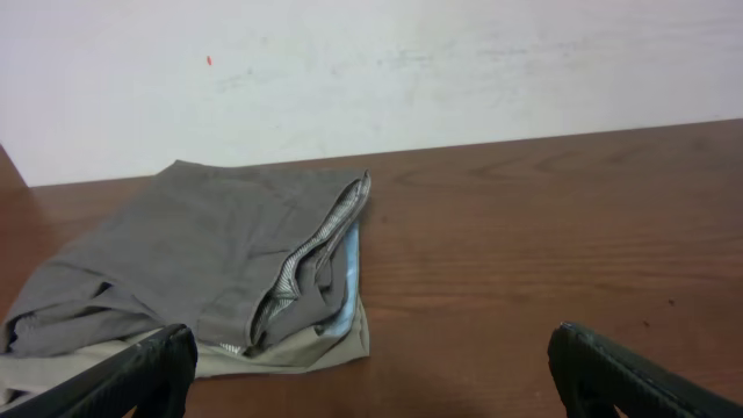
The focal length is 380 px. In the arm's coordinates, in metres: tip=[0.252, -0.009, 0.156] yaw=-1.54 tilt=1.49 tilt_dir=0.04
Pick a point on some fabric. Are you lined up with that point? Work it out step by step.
Fabric: pixel (179, 262)
Where the gripper would land if lowered straight down: below the image
Gap right in the image ≈ -0.158 m
Gap up in the image ≈ 0.165 m
Image right, in the arm's axes = (cos(yaw), sin(yaw)) = (cos(-1.54), sin(-1.54)) = (0.031, -1.000)
Image up, in the arm's axes = (-sin(yaw), cos(yaw)) = (1.000, 0.031)
Move = gap right * image right + gap up * image up = -0.158 * (0.031, -1.000) + 0.165 * (1.000, 0.031) = (0.160, 0.163) m
New position = tip + move = (0.252, -0.009) + (0.160, 0.163) = (0.412, 0.154) m
Length of the move = sqrt(0.160^2 + 0.163^2) = 0.228 m
Lined up (within 0.02 m)? 0.228 >= 0.02, so no
